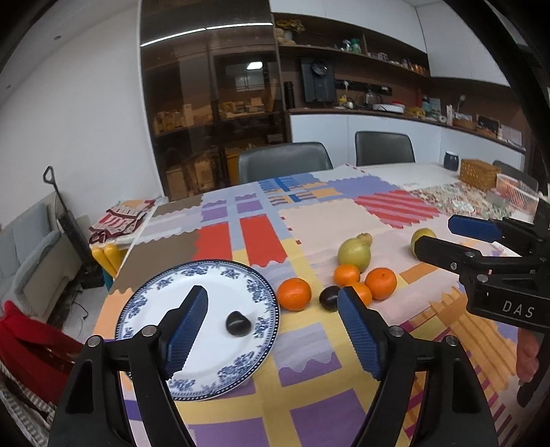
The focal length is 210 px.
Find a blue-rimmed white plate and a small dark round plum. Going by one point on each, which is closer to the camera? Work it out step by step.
Blue-rimmed white plate: pixel (144, 303), depth ≈ 25.1 cm
Small dark round plum: pixel (238, 323), depth ≈ 20.5 cm
Comparison: 20.5 < 25.1
Answer: small dark round plum
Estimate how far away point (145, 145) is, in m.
1.270
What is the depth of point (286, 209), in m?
0.484
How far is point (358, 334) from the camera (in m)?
0.080
